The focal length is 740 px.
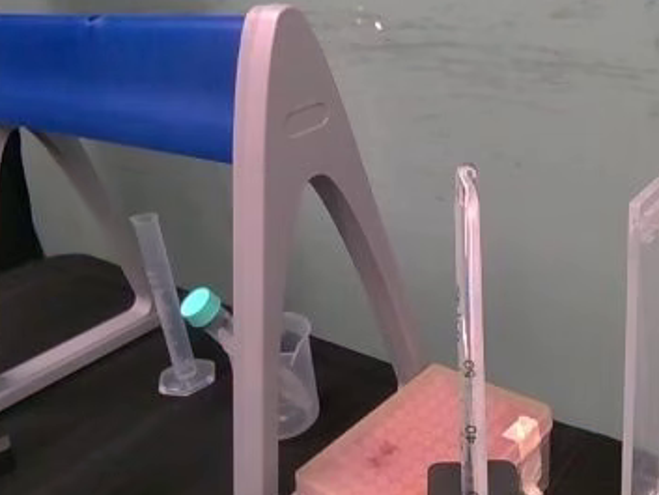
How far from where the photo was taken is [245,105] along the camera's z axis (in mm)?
334

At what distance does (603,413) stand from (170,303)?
480mm

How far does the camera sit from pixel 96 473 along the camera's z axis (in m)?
0.495

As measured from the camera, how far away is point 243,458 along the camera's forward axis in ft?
1.233

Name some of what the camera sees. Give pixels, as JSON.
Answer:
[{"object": "thermometer", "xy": [471, 322]}]

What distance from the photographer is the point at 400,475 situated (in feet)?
1.201

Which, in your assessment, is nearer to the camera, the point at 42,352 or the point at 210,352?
the point at 210,352

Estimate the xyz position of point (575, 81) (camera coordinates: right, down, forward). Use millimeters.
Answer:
(222, -150, 636)

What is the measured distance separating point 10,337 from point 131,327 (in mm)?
122

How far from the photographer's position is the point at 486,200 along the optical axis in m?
0.759

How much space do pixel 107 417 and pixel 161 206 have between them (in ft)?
2.195

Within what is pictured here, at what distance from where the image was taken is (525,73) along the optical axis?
0.669 m

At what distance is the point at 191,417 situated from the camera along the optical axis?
0.532 metres

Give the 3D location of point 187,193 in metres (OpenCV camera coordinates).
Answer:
(-0.205, -0.081, 1.120)

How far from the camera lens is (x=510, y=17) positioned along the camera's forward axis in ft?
2.153

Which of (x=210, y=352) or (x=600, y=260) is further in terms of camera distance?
(x=600, y=260)

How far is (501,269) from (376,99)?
0.765ft

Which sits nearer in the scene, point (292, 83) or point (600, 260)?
point (292, 83)
